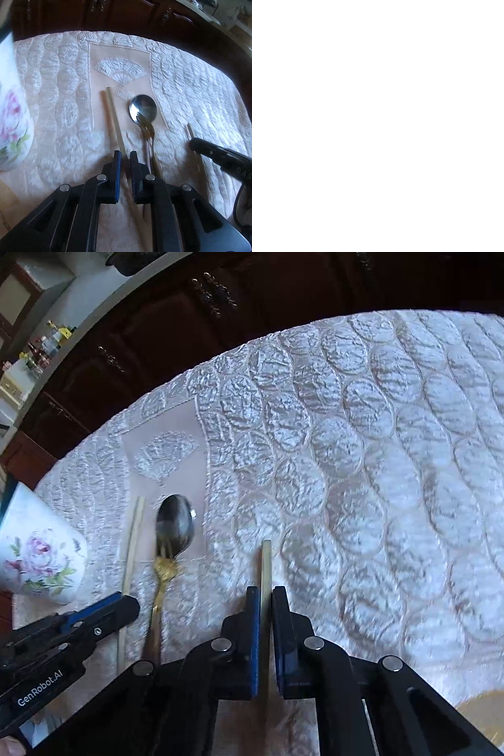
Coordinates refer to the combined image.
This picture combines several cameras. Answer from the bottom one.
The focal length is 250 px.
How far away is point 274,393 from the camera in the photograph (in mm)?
166

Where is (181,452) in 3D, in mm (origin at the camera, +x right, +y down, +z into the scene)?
(-59, -44, 201)

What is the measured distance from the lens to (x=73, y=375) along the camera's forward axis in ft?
2.316

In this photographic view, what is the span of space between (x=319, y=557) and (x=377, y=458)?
0.067 metres

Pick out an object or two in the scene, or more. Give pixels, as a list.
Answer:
- floral cup (37,564)

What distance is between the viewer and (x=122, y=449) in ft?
0.755

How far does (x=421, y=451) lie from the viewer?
0.395 ft

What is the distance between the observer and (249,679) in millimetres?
60

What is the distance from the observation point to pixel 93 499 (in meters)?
0.257

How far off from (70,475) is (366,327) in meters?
0.366

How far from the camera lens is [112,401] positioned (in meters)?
0.843

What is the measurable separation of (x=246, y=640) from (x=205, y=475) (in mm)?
134

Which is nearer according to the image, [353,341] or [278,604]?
[278,604]

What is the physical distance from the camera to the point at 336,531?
12.5cm

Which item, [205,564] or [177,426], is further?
[177,426]

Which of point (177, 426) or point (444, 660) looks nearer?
point (444, 660)

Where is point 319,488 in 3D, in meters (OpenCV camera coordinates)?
(0.039, -0.009, 0.142)

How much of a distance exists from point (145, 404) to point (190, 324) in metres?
0.609
